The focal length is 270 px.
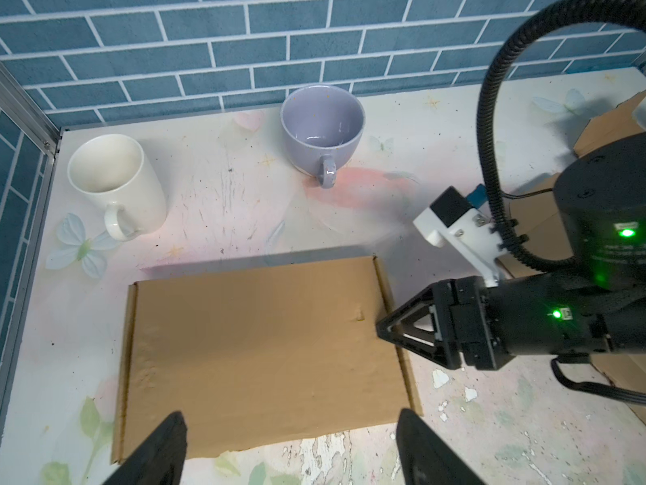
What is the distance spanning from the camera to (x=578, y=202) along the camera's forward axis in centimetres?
16.4

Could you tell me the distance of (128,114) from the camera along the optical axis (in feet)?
1.559

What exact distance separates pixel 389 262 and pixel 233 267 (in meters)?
0.214

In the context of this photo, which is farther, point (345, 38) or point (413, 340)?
point (345, 38)

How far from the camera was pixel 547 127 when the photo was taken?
56.1cm

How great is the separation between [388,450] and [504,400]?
148 mm

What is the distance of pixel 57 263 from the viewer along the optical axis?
1.063ft

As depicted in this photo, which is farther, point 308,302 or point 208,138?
point 208,138

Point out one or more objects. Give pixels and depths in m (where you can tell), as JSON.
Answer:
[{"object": "box", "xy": [259, 344], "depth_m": 0.271}, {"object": "lilac cup", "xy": [322, 125], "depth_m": 0.459}, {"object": "white mug", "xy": [112, 185]}]

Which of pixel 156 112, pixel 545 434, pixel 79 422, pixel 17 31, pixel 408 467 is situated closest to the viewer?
pixel 408 467

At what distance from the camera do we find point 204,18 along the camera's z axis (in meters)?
0.403

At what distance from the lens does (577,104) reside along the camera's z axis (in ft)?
1.963

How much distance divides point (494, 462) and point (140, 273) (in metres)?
0.464

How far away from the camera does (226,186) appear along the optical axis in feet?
1.357

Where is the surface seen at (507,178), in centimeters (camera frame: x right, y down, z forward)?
(29.1, -9.3, 49.1)

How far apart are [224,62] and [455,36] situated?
407mm

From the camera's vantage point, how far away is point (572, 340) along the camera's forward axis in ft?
0.644

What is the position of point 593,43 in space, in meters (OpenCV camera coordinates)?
(0.518, -0.358, 0.643)
